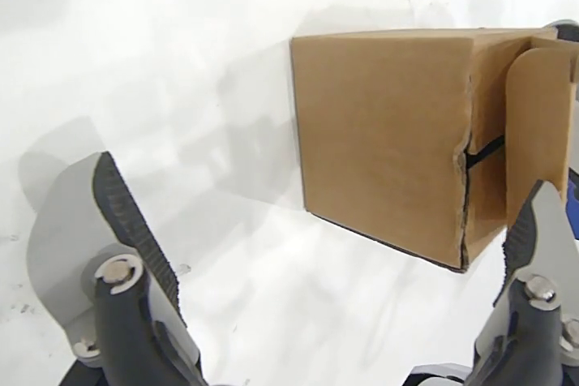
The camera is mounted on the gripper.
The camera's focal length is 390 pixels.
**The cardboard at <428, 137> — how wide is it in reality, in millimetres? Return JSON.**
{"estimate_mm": 104}

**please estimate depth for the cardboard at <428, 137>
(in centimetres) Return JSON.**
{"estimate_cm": 13.1}

